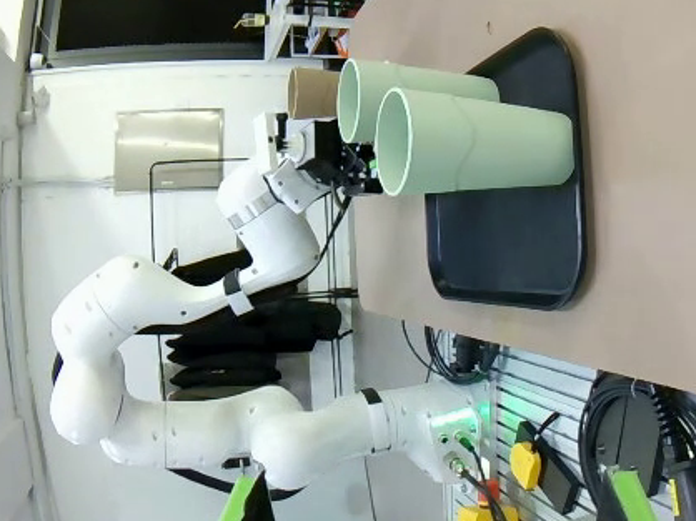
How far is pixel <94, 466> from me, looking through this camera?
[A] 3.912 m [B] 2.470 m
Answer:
[A] 3.912 m
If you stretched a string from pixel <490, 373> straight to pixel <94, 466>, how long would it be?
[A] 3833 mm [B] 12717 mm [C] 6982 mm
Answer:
[A] 3833 mm
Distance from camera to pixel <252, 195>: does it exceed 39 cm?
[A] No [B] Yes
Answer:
[B] Yes
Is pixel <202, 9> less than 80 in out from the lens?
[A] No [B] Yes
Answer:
[A] No
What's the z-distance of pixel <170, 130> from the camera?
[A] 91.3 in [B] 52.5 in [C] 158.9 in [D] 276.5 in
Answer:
[C] 158.9 in
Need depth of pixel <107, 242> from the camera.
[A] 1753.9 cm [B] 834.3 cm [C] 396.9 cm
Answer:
[C] 396.9 cm
